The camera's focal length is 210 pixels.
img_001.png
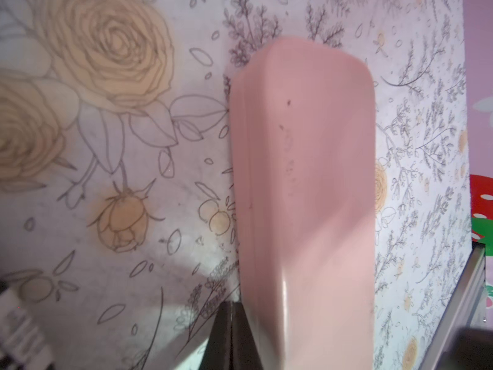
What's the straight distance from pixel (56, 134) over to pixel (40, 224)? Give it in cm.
They're about 2.6 centimetres apart.
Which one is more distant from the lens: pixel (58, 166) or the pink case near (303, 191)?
It would be the pink case near (303, 191).
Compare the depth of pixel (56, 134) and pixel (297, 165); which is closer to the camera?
Pixel (56, 134) is closer to the camera.
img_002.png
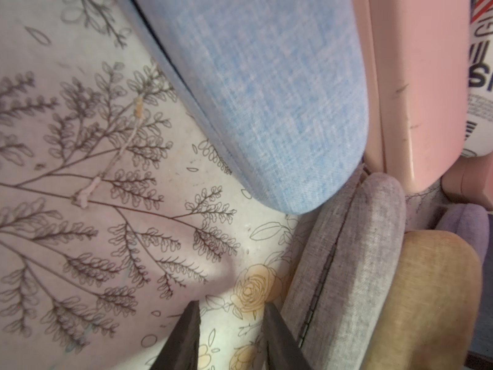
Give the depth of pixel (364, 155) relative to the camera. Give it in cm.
The depth is 14.0 centimetres.
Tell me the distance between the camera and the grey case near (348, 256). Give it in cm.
I'd estimate 9.3 centimetres.
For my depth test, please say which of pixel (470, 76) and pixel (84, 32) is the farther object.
It would be pixel (470, 76).
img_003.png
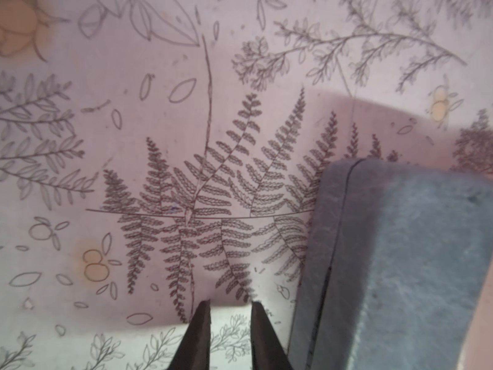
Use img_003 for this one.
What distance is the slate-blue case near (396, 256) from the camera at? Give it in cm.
It's 7.4 centimetres away.
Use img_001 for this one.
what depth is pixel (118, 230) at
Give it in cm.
The camera is 7.0 centimetres from pixel (118, 230).
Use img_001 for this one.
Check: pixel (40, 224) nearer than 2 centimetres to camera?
No.
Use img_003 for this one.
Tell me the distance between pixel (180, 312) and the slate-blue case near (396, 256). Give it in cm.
Approximately 9.1 centimetres.
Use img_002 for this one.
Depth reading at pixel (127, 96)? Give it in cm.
Roughly 7.2 centimetres.
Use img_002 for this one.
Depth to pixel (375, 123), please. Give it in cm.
12.5 centimetres or so.
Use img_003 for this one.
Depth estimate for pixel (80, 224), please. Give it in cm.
That's 7.7 centimetres.
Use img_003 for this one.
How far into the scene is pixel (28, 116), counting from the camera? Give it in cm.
Pixel (28, 116) sits about 6.8 centimetres away.
